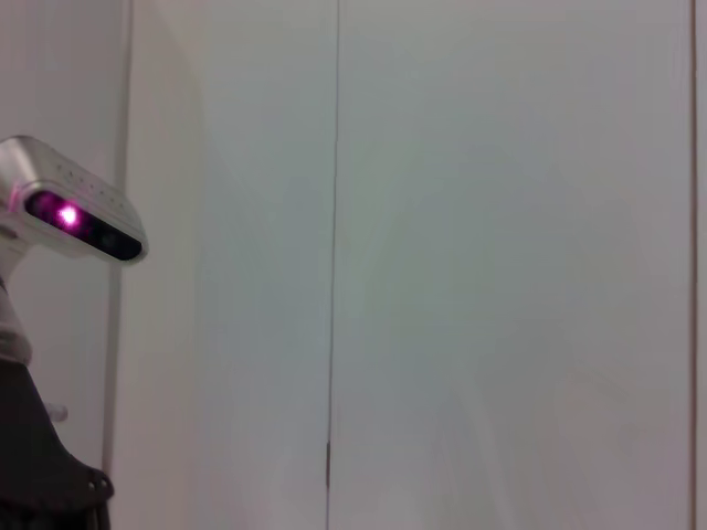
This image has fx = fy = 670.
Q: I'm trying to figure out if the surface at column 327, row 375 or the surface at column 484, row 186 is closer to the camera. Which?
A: The surface at column 484, row 186.
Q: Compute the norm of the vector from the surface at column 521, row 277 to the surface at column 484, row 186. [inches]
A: About 3.2 in.
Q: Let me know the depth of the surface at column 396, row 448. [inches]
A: About 23.0 in.
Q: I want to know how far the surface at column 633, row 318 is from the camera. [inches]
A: About 16.1 in.
